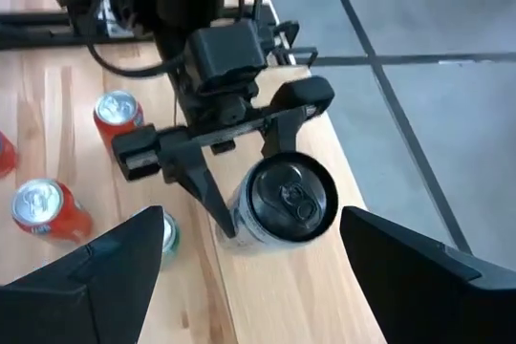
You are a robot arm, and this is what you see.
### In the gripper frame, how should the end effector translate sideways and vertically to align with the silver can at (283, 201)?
right 1.9 centimeters; down 2.3 centimeters

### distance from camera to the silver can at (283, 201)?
17.6 centimeters

